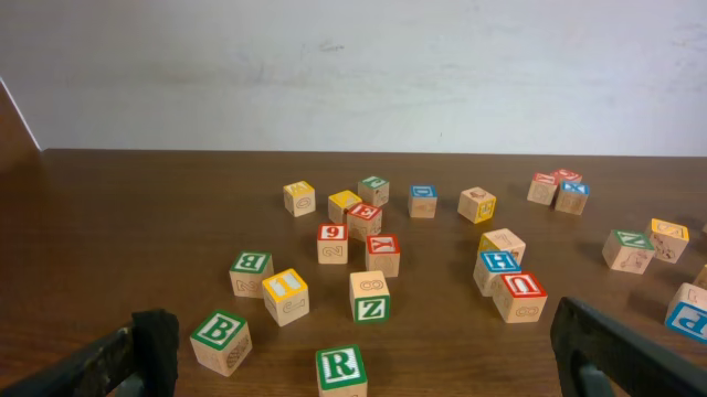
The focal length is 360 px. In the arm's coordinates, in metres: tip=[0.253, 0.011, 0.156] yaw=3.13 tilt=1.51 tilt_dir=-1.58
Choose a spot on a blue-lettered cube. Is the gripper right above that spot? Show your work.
Blue-lettered cube: pixel (687, 314)
Spot straight below the gripper: below the image
Offset right in the image ≈ 0.277 m
Offset up in the image ≈ 0.143 m
Image right, in the arm's axes = (cos(yaw), sin(yaw)) = (cos(3.13), sin(3.13)) = (-1.000, 0.012)
Image up, in the arm's axes = (-sin(yaw), cos(yaw)) = (-0.012, -1.000)
Move = offset right · image right + offset up · image up = 0.277 · (-1.000, 0.012) + 0.143 · (-0.012, -1.000) = (-0.279, -0.140) m
Goal = tip + move = (0.253, 0.011) + (-0.279, -0.140) = (-0.026, -0.129) m
Distance to move = √((-0.279)² + (-0.140)²) = 0.312 m
Lined up (within 0.02 m)? 0.312 ≥ 0.02, so no
